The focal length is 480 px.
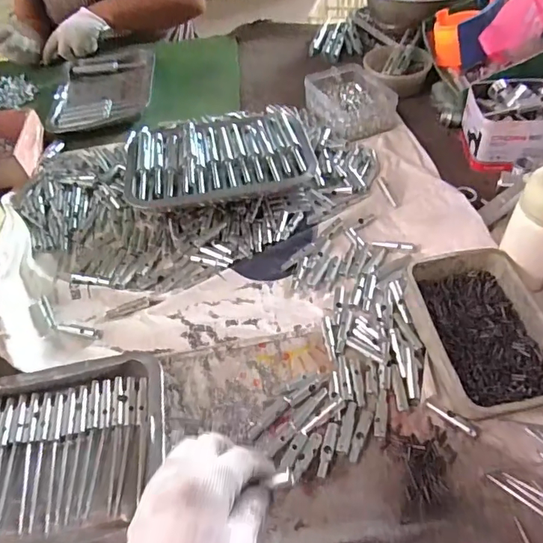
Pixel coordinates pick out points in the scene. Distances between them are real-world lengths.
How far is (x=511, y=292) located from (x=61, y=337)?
0.502m

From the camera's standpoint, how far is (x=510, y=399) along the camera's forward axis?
0.437m

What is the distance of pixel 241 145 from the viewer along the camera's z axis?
0.696m

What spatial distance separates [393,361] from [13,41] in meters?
0.996

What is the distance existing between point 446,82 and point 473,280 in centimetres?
41.7

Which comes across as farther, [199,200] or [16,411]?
[199,200]

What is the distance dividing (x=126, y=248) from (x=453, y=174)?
47.7 centimetres

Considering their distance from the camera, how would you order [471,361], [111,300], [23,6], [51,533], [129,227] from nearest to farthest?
[51,533] → [471,361] → [111,300] → [129,227] → [23,6]

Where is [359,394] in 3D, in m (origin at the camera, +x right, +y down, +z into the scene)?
(0.087, 0.121, 0.471)

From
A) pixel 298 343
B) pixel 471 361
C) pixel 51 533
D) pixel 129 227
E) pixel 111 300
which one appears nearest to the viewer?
pixel 51 533

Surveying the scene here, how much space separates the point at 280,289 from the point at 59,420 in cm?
27.3

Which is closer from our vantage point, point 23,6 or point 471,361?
point 471,361

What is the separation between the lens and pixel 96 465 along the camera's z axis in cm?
44.8

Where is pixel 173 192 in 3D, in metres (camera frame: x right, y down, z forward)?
(-0.133, -0.107, 0.649)

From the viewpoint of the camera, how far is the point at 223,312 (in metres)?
0.551

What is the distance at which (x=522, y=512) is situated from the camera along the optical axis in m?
0.397

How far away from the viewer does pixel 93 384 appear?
0.496 metres

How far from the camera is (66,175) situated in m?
0.727

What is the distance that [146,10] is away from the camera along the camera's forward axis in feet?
3.498

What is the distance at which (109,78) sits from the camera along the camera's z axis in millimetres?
966

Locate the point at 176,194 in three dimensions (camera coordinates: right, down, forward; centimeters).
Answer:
(-13.0, -10.4, 64.9)

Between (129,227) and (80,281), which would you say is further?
(129,227)

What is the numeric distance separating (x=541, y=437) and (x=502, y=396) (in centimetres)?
4.8
